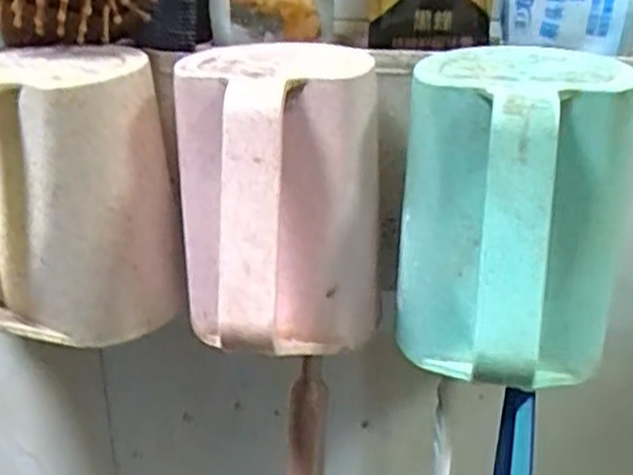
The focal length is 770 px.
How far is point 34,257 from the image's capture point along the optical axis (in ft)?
0.882

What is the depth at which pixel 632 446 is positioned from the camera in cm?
38.2

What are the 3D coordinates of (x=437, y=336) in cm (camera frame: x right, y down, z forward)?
(4.0, 3.3, 25.3)

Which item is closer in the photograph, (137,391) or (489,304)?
(489,304)

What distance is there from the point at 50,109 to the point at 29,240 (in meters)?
0.050

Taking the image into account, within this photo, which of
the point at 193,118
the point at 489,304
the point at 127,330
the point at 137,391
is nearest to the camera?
the point at 489,304

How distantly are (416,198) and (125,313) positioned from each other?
0.380 ft

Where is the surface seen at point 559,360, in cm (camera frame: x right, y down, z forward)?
(7.7, 3.9, 24.5)

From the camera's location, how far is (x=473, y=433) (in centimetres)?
39.8

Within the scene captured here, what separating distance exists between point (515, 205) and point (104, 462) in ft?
1.078

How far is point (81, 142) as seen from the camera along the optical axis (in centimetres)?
25.1

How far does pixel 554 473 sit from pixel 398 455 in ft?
0.264

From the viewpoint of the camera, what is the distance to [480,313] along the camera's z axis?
0.708ft

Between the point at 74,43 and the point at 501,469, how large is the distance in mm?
238

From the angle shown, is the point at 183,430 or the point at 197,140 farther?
the point at 183,430

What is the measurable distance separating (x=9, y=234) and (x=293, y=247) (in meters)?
0.107

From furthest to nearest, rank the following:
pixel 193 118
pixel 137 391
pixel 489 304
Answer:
pixel 137 391 > pixel 193 118 > pixel 489 304

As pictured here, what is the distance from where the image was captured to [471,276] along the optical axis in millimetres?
240

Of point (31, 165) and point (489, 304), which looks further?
point (31, 165)

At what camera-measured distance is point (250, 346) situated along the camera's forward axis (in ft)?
0.774

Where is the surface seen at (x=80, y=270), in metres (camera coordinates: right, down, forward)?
(-0.084, 0.012, 0.269)

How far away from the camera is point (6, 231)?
27.7 cm

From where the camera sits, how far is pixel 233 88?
234 mm
